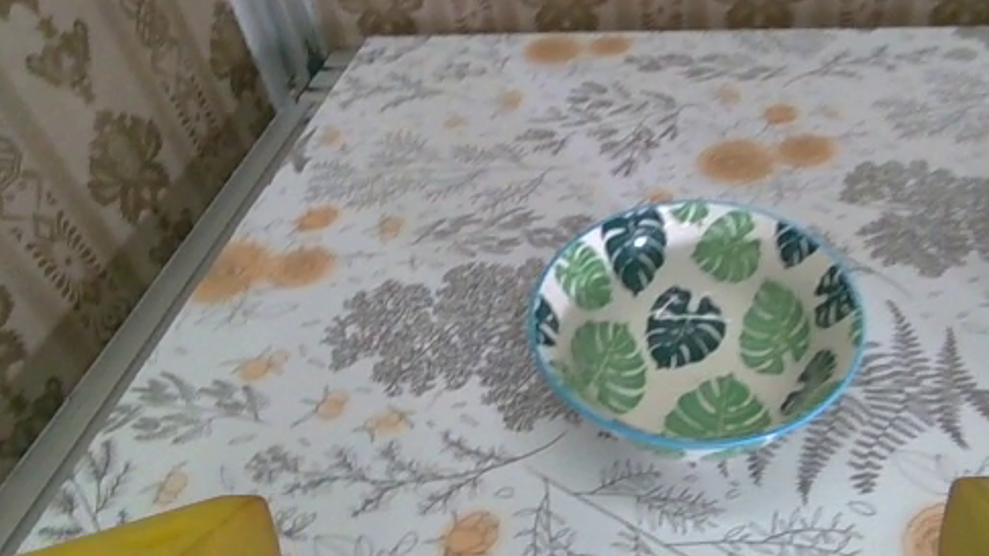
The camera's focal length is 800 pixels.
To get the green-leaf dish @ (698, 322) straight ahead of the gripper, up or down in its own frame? Down
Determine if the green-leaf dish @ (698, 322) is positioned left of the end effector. Nope
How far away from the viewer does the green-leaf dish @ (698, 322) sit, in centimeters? 34.7 centimetres
